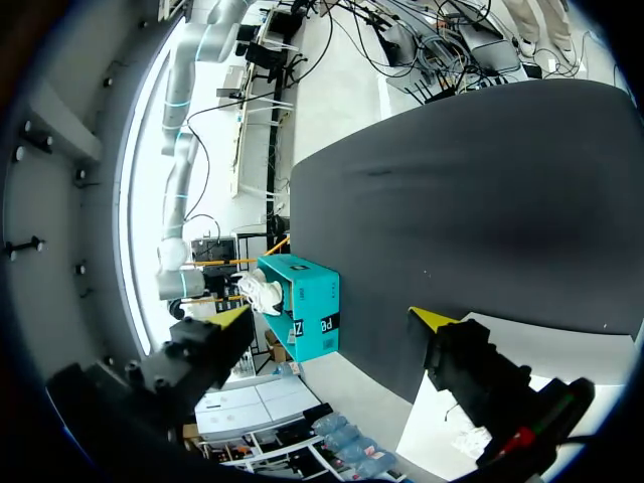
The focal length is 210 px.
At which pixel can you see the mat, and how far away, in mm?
(483,192), 277 mm

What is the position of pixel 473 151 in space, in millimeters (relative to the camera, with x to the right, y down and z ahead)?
(254, -147, 281)

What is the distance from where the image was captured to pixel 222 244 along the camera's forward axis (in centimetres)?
267.0

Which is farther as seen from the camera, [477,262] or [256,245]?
[256,245]

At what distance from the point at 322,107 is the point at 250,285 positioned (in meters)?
2.184

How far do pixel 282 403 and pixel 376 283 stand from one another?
3.083 metres

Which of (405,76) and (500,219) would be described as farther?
(405,76)

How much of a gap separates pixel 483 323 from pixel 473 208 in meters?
0.191

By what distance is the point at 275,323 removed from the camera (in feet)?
2.733

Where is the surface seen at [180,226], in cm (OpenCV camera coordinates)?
(-50.6, -3.4, 60.8)

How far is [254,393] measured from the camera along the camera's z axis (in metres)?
2.469

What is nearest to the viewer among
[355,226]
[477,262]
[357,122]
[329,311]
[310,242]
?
[477,262]

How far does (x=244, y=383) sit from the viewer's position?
8.627ft

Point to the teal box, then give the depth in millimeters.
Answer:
(307,307), 583 millimeters

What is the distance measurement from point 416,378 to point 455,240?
0.335 metres

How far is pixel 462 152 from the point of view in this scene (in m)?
0.300

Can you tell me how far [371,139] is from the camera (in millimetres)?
494

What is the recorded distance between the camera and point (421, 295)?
15.58 inches

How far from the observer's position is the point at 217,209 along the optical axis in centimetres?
290.7
